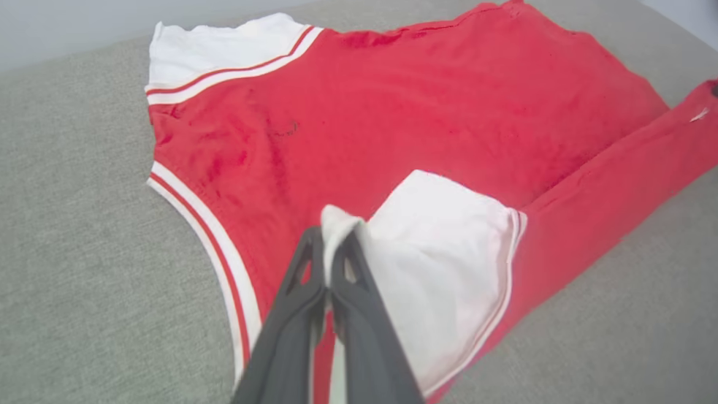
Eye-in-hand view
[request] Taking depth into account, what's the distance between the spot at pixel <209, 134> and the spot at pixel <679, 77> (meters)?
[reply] roughly 0.491 meters
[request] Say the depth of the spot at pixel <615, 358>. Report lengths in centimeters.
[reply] roughly 21.5 centimeters
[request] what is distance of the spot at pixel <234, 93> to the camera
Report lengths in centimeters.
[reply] roughly 27.2 centimeters
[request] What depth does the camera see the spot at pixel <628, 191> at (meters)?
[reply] roughly 0.264 meters
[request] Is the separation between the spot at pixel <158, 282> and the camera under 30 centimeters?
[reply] yes
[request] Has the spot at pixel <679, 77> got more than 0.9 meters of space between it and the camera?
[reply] no
